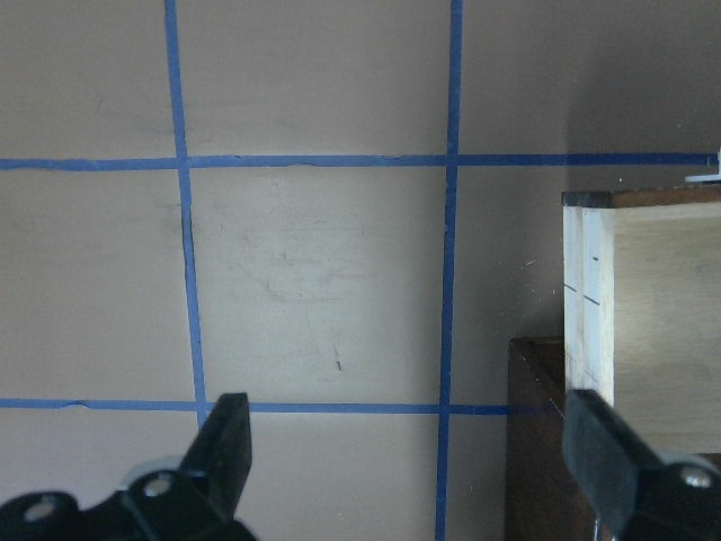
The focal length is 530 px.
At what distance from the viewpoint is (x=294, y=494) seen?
1.774 ft

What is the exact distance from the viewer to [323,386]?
0.514 m

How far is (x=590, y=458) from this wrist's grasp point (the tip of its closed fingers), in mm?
54

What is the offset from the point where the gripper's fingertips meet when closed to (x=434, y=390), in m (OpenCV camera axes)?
(0.051, 0.079, 0.352)

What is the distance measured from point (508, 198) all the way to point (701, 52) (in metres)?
0.196

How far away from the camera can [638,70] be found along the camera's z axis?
0.443m

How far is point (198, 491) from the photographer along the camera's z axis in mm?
100

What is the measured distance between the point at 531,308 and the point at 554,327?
30 mm

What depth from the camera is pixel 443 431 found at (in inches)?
20.47

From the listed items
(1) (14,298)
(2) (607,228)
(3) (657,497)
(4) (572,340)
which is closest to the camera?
(3) (657,497)

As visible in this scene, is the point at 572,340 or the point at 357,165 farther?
the point at 357,165

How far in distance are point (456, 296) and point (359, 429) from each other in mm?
165

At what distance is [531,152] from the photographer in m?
0.460

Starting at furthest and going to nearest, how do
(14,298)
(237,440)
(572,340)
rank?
(14,298)
(572,340)
(237,440)

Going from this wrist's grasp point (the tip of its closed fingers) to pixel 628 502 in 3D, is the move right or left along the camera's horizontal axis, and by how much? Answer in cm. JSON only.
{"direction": "right", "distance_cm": 4.1}

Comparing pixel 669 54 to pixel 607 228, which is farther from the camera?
pixel 669 54

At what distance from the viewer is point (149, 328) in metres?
0.507

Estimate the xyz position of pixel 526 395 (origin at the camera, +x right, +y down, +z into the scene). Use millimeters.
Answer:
(131, 105, 440)

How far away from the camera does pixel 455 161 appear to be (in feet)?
1.522

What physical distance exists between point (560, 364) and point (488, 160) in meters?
0.184

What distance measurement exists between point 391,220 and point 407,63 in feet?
0.441

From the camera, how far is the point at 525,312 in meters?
0.491

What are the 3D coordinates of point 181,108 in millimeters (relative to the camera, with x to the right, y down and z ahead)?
(-165, -141, 462)

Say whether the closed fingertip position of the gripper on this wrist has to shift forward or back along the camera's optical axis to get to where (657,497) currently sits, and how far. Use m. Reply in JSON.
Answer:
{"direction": "back", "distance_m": 0.066}

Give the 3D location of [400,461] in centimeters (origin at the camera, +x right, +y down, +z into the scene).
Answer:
(3.1, 19.3, 52.8)

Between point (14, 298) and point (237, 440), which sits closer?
point (237, 440)

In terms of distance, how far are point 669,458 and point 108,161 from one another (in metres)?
0.515
